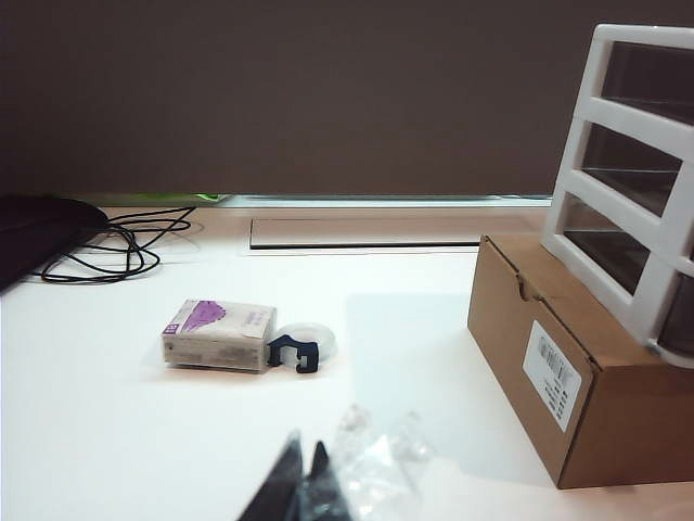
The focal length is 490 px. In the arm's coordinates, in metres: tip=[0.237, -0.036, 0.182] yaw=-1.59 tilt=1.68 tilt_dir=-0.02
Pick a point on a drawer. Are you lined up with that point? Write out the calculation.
Drawer: pixel (640, 185)
Where the gripper would land if lowered straight down: below the image
Error right in the image: about 0.187 m
Error up in the image: about 0.237 m
Image right, in the arm's axes = (cos(yaw), sin(yaw)) = (cos(-1.59), sin(-1.59)) = (-0.019, -1.000)
Image up, in the arm's axes = (-sin(yaw), cos(yaw)) = (1.000, -0.019)
Move = error right * image right + error up * image up = 0.187 * (-0.019, -1.000) + 0.237 * (1.000, -0.019) = (0.233, -0.192) m
Target = tip + move = (0.237, -0.036) + (0.233, -0.192) = (0.470, -0.228) m
Length of the move = sqrt(0.233^2 + (-0.192)^2) = 0.302 m
Lined up (within 0.02 m)? 0.302 >= 0.02, so no
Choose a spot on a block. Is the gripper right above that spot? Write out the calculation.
Block: pixel (218, 335)
Where the gripper would land if lowered straight down: below the image
Error right in the image: about -0.093 m
Error up in the image: about 0.251 m
Image right, in the arm's axes = (cos(yaw), sin(yaw)) = (cos(-1.59), sin(-1.59)) = (-0.019, -1.000)
Image up, in the arm's axes = (-sin(yaw), cos(yaw)) = (1.000, -0.019)
Move = error right * image right + error up * image up = -0.093 * (-0.019, -1.000) + 0.251 * (1.000, -0.019) = (0.253, 0.088) m
Target = tip + move = (0.237, -0.036) + (0.253, 0.088) = (0.490, 0.052) m
Length of the move = sqrt(0.253^2 + 0.088^2) = 0.268 m
Lined up (within 0.02 m)? 0.268 >= 0.02, so no
